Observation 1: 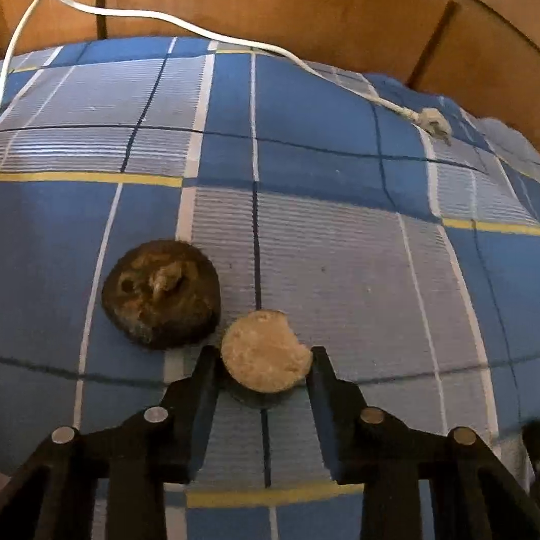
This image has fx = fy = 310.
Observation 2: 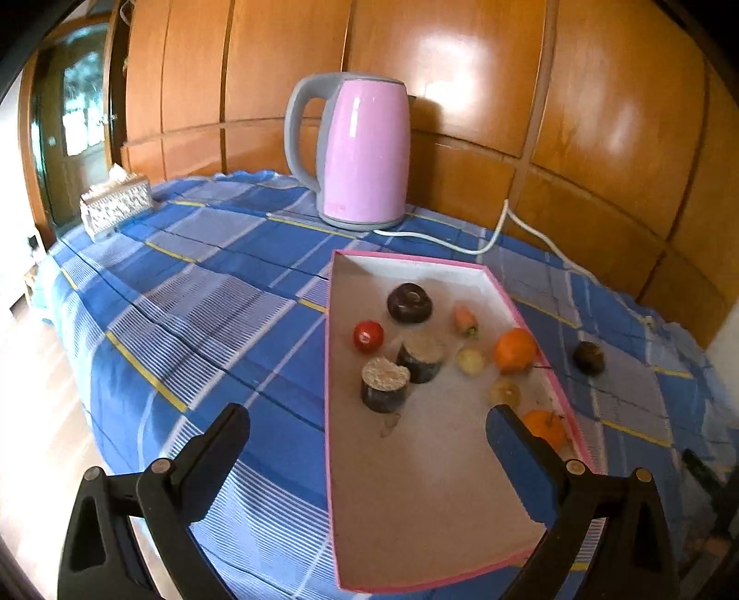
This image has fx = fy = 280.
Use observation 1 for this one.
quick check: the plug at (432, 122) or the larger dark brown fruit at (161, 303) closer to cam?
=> The larger dark brown fruit
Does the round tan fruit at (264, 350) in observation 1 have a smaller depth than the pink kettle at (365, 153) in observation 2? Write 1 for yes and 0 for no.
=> 1
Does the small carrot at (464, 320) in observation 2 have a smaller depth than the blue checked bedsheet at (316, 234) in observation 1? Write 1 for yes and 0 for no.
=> 0
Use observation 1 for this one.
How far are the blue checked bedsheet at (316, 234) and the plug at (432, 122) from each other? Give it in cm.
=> ~18.6 cm
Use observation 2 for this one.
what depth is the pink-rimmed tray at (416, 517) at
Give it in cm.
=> ~13.9 cm
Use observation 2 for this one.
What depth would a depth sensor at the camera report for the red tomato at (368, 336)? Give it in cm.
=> ~21.9 cm
